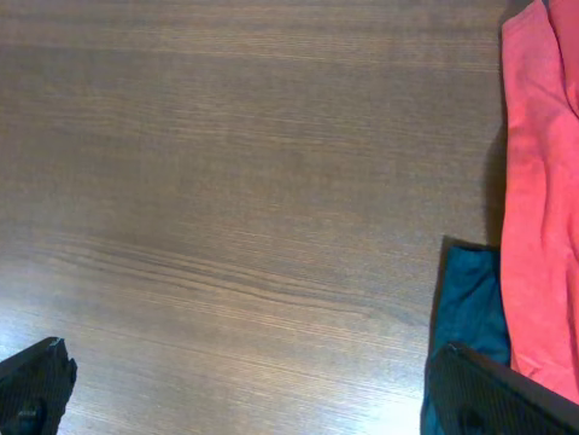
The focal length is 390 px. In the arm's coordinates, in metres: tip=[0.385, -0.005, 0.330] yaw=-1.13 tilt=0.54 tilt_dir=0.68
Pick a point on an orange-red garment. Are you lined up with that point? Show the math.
Orange-red garment: at (556, 181)
Where the gripper would land: (296, 278)
Offset right in the picture ≈ 0.239 m
Offset up in the picture ≈ 0.093 m
Picture right, in the arm's axes = (cos(yaw), sin(yaw)) = (cos(-1.13), sin(-1.13)) = (0.427, -0.904)
Picture up, in the arm's axes = (-sin(yaw), cos(yaw)) = (0.904, 0.427)
Move = offset right × picture right + offset up × picture up = 0.239 × (0.427, -0.904) + 0.093 × (0.904, 0.427) = (0.186, -0.176) m
Target = tip + move = (0.385, -0.005) + (0.186, -0.176) = (0.571, -0.181) m
Distance to move = √(0.186² + (-0.176)²) = 0.256 m
Lined up (within 0.02 m)? 0.256 ≥ 0.02, so no
